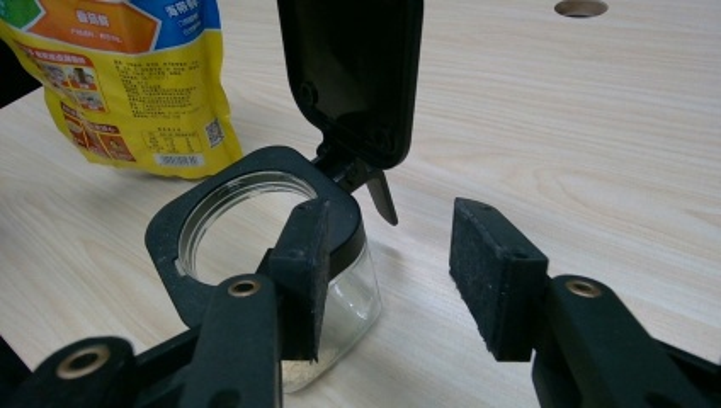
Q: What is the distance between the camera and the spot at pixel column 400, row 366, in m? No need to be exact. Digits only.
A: 0.18
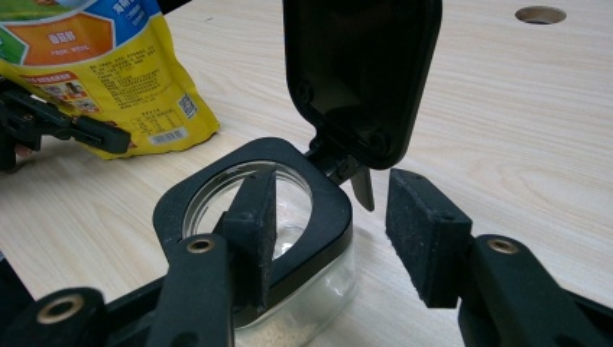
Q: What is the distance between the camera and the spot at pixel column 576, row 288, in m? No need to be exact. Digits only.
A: 0.17
